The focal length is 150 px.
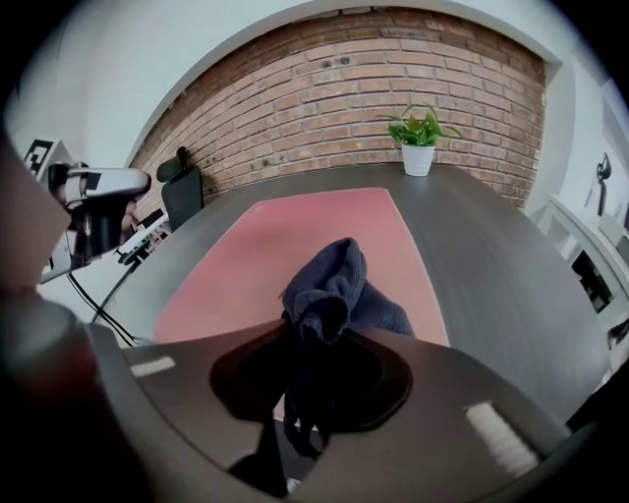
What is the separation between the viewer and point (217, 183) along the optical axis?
2.683 feet

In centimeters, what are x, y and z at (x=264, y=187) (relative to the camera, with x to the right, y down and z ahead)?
(-22.2, -26.1, 61.4)

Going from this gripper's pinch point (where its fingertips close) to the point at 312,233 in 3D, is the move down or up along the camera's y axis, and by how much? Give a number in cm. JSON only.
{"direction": "up", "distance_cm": 7.6}

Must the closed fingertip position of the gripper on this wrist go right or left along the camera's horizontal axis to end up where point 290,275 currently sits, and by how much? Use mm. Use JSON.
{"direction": "left", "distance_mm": 27}

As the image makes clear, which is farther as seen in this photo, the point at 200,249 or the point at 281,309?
the point at 200,249

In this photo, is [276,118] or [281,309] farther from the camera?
[276,118]

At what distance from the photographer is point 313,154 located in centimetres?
61.0

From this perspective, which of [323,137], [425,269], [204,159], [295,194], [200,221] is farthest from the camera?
[204,159]

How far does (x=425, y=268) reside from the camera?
16.0 cm

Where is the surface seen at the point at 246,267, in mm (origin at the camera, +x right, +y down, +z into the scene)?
(-114, 36, 231)

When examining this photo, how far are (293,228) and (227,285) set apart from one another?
159 millimetres

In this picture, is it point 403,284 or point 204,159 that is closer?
point 403,284

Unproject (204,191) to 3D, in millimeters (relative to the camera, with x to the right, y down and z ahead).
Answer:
(-785, -392, 881)

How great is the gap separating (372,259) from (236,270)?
215mm

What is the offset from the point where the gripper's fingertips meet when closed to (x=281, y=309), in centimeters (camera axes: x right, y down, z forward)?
(-3.2, 2.2, 5.5)

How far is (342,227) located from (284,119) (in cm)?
61.3

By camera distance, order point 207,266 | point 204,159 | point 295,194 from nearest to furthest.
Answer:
point 207,266, point 295,194, point 204,159

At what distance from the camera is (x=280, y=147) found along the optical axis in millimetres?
616

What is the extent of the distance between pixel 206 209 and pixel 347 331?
770 millimetres

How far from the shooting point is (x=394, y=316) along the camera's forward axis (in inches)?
4.55

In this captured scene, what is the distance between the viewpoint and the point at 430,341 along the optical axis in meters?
0.101

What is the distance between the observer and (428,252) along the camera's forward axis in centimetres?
17.6

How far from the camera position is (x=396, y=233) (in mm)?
219

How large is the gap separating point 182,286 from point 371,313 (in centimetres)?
32.7

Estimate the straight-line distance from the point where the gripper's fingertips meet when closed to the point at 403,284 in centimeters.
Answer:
11.9

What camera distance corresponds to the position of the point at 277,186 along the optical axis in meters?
0.577

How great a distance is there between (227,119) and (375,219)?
2.828ft
